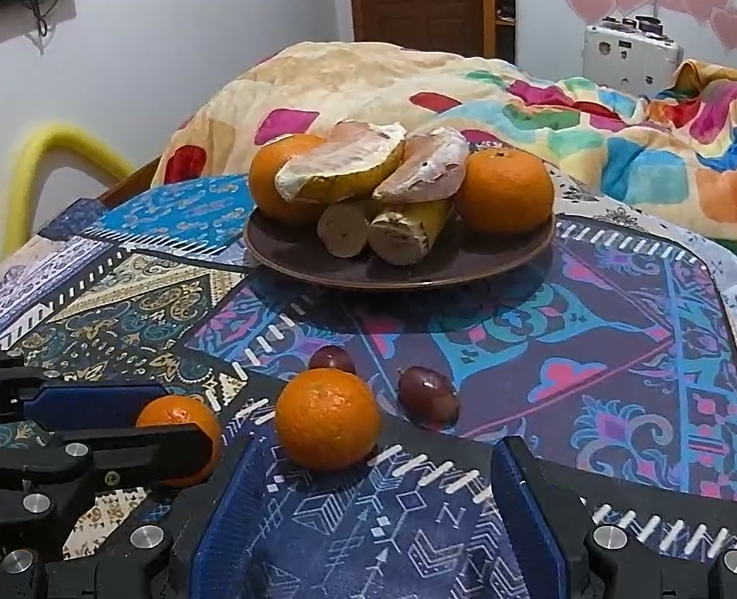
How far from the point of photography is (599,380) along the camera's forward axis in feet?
0.607

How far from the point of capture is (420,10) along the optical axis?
2.308m

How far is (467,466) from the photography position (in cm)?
15.7

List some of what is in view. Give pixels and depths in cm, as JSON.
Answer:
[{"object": "brown plate", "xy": [509, 263], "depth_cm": 23.0}, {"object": "colourful quilt", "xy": [688, 151], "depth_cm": 53.1}, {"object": "table", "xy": [650, 377], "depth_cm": 18.2}]

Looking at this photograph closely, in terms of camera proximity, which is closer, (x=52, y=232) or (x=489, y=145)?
(x=489, y=145)

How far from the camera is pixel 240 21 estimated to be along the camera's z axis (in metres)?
1.740

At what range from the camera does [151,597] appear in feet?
0.194

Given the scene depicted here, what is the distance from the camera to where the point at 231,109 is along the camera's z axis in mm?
750

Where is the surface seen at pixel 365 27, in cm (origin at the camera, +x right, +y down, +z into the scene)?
(-2.1, -166.4, 249.7)

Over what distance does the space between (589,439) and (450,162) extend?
151mm

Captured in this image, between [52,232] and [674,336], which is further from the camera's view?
[52,232]

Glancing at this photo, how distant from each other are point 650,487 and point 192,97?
187.5 cm

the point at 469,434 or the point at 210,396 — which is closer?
the point at 469,434

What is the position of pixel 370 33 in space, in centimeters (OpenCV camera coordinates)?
(0.6, -162.6, 251.1)

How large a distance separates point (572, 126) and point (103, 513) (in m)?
0.696

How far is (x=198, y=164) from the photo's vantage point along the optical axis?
0.737m

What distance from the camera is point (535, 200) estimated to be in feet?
0.818

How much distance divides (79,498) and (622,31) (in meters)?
1.867
